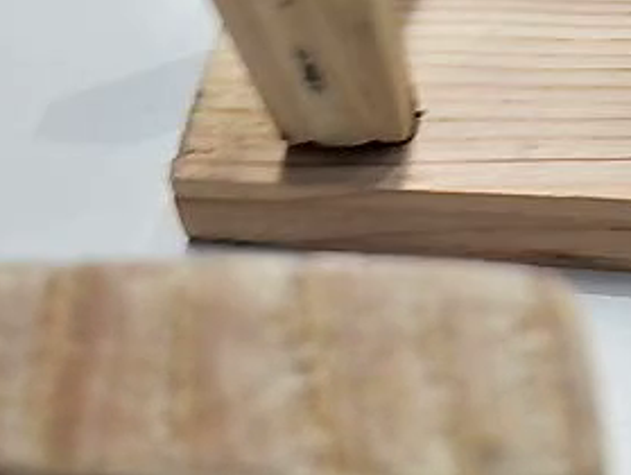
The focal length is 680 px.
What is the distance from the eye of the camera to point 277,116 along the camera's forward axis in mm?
186

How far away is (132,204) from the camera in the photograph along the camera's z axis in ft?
0.685

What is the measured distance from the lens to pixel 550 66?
20.3 centimetres

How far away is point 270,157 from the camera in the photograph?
19.1 centimetres

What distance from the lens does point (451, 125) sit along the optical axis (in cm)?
19.2

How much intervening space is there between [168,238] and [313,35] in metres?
0.070

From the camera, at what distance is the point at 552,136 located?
0.609 ft

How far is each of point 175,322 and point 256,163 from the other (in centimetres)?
14.6

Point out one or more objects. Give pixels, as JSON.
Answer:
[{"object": "short crossbar", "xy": [274, 421]}]

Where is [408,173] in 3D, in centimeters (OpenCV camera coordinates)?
(2.3, -1.5, 18.3)

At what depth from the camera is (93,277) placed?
48 millimetres

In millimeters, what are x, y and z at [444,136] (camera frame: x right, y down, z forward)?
(33, -25, 189)

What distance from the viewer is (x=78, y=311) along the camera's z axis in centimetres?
4.7
